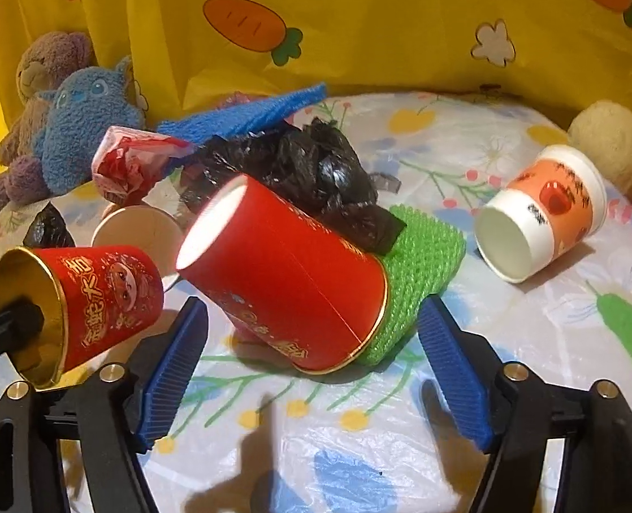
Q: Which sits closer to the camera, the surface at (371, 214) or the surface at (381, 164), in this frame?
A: The surface at (371, 214)
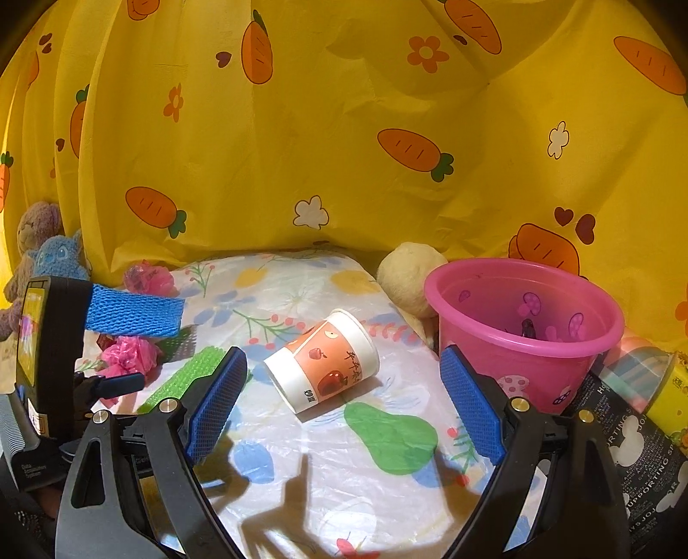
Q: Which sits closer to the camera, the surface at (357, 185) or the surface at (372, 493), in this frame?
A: The surface at (372, 493)
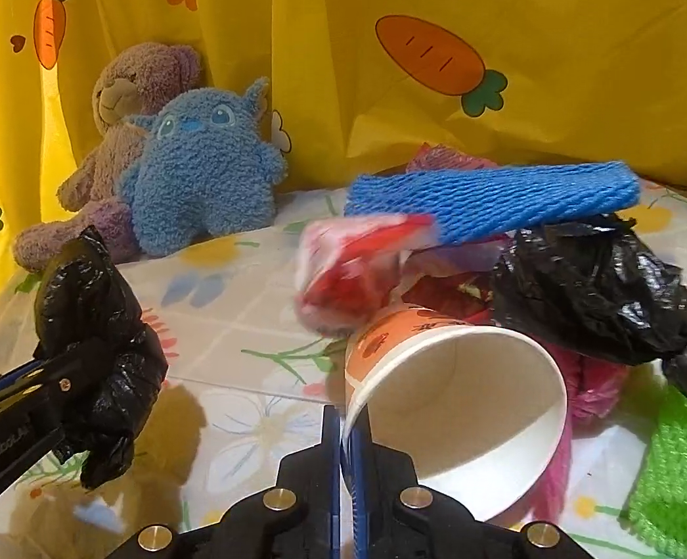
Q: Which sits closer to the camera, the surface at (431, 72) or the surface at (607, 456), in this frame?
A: The surface at (607, 456)
